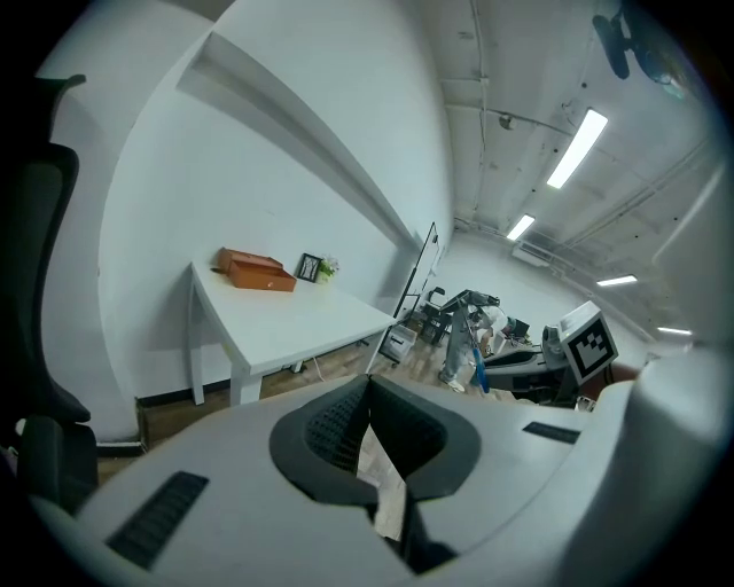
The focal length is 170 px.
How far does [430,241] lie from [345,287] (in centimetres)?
133.9

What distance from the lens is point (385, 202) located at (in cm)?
137.9

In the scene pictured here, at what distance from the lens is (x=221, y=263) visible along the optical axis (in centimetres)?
63.1

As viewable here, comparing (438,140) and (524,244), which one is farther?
(524,244)

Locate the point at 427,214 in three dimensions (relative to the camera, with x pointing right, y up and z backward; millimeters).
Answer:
(814, 1101, -2285)

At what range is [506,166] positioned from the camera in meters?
2.103

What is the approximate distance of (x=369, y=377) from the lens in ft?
0.334

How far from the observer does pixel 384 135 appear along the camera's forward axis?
3.150ft

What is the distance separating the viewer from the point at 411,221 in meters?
1.895

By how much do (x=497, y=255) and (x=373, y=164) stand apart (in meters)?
5.115

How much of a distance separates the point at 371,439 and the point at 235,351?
53.20 inches

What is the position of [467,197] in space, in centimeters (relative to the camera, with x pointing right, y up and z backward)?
(223.9, 217.7, -340.2)

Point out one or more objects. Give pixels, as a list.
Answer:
- orange box (255, 269)

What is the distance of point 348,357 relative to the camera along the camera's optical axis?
212.6 cm

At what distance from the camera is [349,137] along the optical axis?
2.449 ft

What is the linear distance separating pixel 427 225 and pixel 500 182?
197.1cm

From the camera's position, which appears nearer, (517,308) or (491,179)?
(491,179)

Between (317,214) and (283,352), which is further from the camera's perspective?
(317,214)
